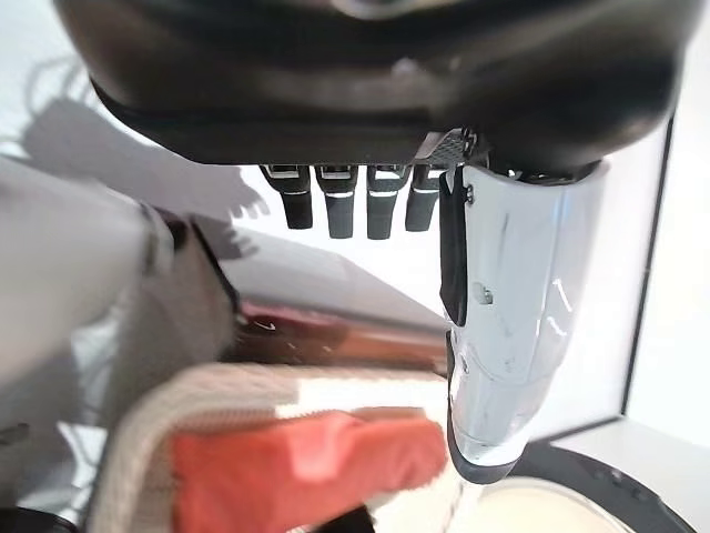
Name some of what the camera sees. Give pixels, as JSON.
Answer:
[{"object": "red cloth", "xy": [301, 468]}]

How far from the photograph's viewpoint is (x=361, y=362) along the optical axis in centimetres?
31.9

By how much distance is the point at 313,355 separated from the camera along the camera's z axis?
287 mm

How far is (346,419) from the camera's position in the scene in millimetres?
296

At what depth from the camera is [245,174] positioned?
607 mm

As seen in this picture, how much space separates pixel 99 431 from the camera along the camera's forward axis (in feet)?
1.567

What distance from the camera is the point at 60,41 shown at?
17.72 inches
